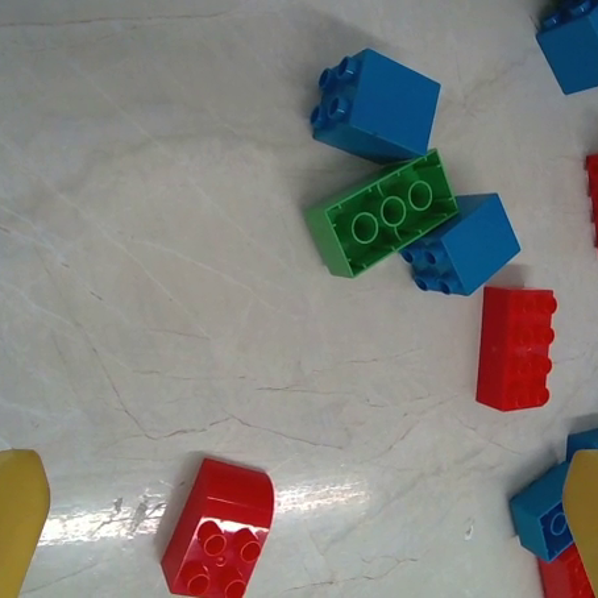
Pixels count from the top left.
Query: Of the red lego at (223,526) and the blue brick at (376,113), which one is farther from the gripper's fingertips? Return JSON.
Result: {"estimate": "blue brick"}
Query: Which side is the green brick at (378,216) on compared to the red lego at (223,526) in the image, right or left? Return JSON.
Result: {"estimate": "right"}
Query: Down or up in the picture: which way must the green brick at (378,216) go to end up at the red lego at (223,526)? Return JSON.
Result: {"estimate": "down"}
